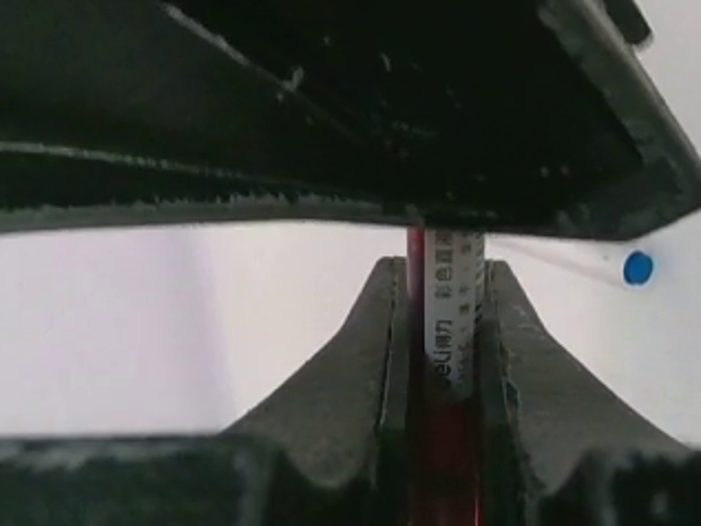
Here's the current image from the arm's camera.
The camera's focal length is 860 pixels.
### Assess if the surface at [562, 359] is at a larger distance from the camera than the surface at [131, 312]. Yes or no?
No.

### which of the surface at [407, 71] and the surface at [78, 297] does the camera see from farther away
The surface at [78, 297].

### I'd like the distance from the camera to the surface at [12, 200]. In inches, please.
3.3 inches.

